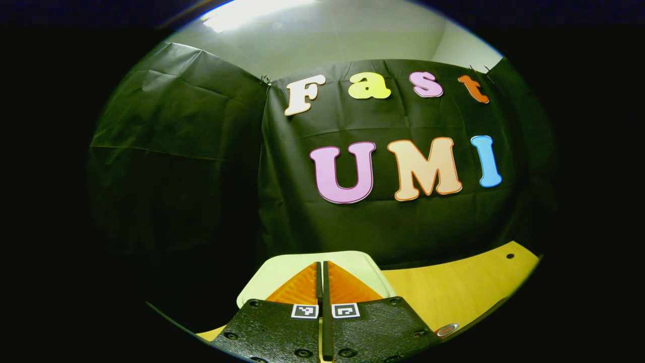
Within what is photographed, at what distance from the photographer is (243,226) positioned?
0.706 meters

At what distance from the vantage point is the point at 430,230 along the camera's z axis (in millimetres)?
569

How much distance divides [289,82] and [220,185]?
82.6 cm

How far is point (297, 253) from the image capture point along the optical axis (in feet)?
2.632

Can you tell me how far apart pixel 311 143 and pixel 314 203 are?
335 millimetres

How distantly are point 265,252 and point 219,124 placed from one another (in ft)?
2.746

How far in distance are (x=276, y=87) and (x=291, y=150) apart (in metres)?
0.563

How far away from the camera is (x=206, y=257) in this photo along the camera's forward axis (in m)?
0.459

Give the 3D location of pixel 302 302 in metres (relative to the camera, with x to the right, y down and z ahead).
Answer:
(-0.013, 0.088, 0.075)

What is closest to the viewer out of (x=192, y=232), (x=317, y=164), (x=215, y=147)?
(x=192, y=232)

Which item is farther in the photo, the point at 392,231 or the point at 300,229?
the point at 300,229

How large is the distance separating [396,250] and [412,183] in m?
0.354

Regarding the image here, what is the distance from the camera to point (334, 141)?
729 mm

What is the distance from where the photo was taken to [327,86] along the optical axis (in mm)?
752

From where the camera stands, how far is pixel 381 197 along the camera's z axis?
2.149 ft

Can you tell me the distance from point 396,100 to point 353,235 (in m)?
0.778

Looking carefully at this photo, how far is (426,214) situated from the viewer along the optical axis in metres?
0.581

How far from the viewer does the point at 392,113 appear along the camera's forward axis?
0.642 m

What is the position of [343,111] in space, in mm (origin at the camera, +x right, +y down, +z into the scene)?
(105, -408, 720)

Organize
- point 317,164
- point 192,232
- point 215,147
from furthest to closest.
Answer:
point 317,164 > point 215,147 > point 192,232

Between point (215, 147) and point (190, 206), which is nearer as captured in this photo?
point (190, 206)

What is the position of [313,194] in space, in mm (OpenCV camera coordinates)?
(-42, 65, 763)

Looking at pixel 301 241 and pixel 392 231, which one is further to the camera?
pixel 301 241
